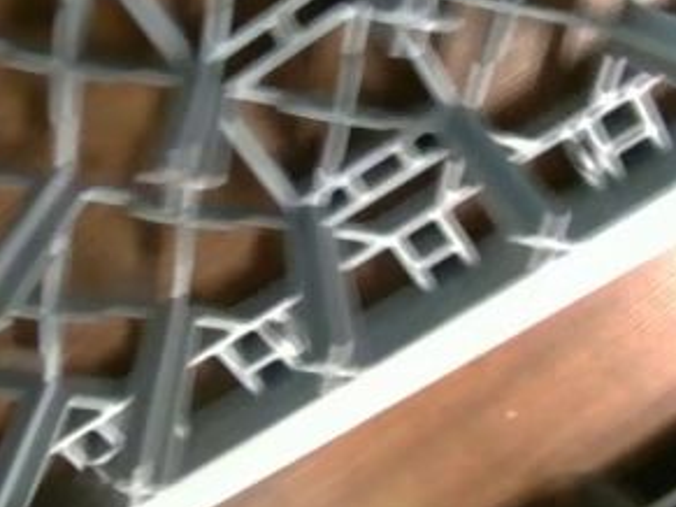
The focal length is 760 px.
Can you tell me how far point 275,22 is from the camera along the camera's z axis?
7.94 inches

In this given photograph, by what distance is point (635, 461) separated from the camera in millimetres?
307

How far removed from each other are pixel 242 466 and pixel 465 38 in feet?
0.501

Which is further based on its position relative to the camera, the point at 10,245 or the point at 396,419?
the point at 396,419

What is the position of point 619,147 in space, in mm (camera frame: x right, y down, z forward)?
(85, -32, 229)

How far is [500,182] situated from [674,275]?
125mm

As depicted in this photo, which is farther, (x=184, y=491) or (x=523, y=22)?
(x=184, y=491)

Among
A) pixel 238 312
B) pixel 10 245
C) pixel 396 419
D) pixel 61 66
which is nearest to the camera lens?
pixel 10 245

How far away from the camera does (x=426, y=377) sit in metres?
0.242

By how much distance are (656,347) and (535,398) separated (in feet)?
0.158

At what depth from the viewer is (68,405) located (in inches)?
9.72

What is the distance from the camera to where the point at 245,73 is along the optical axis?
0.206 m

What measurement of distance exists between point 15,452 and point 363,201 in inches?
4.86

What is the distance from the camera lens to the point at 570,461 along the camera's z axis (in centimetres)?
30.4

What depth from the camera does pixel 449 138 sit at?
0.210 meters

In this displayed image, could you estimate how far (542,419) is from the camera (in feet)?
0.962

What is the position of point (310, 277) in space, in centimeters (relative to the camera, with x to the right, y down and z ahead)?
(-0.7, 0.6, 19.3)

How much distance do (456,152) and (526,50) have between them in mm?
48

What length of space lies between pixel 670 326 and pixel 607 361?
0.085 ft

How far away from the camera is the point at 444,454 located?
29.7 cm

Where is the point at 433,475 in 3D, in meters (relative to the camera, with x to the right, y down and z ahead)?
(0.038, 0.087, 0.301)

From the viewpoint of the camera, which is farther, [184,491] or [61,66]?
[184,491]

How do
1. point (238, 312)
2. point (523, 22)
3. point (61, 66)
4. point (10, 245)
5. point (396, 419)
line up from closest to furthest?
1. point (10, 245)
2. point (61, 66)
3. point (523, 22)
4. point (238, 312)
5. point (396, 419)
